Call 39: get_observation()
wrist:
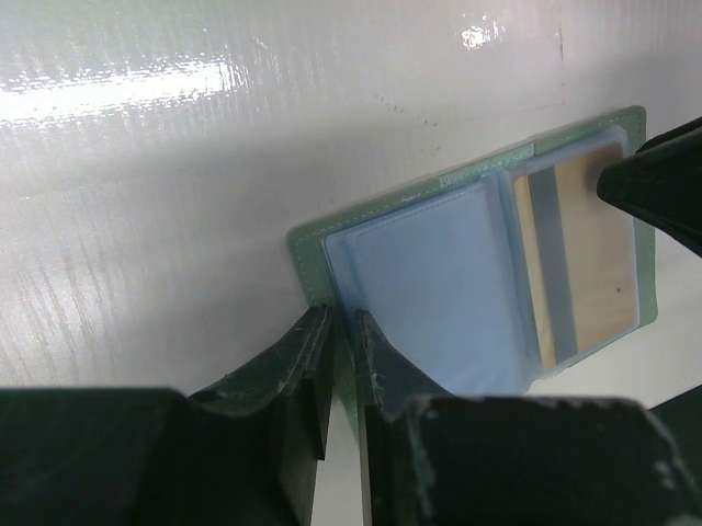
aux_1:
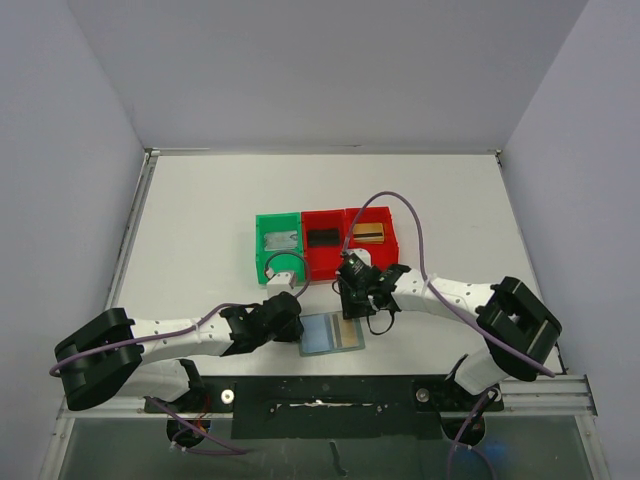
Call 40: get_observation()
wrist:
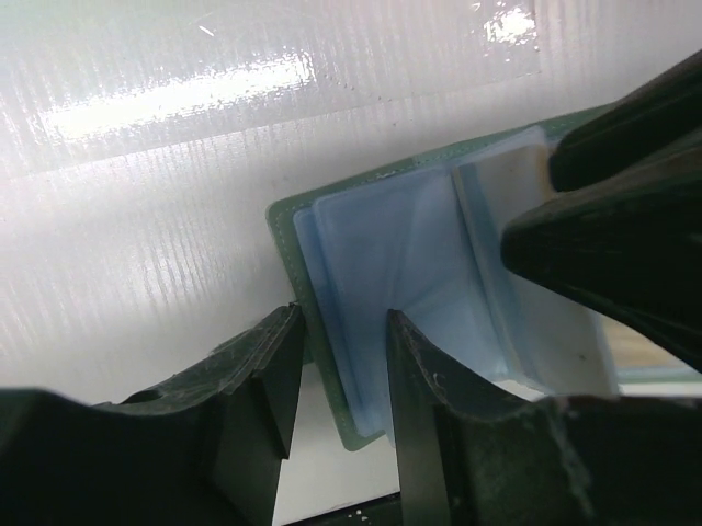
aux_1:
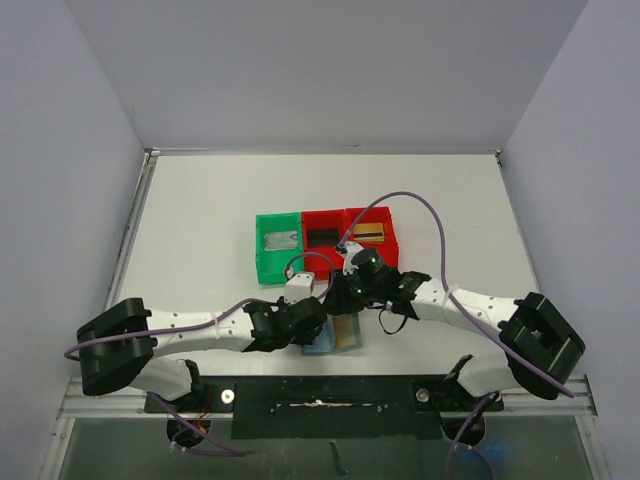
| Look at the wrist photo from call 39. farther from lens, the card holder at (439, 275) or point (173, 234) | card holder at (439, 275) |
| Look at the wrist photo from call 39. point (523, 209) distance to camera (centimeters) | 16.8 |
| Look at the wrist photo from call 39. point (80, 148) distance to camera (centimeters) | 11.6 |
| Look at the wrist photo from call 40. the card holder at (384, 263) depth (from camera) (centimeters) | 16.0 |
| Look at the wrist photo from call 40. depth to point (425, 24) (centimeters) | 14.7 |
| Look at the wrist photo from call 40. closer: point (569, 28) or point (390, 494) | point (569, 28) |
